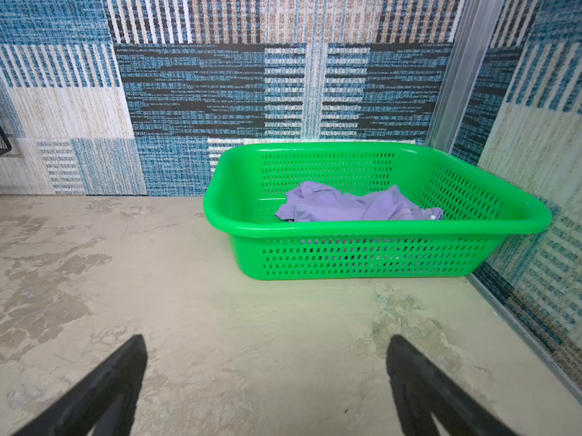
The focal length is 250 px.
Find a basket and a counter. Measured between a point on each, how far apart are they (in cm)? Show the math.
Basket: at (375, 230), depth ≈ 22.7 cm
Counter: at (224, 321), depth ≈ 25.7 cm
Difference in the image plane ≈ 17.1 cm
Depth difference = 25.7 − 22.7 = 3.0 cm
Total distance = √(difference in the image plane² + depth difference²) = √(17.1² + 3.0²) = 17.4 cm
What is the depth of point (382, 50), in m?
0.396
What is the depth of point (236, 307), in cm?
27.1
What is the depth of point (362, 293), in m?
0.289
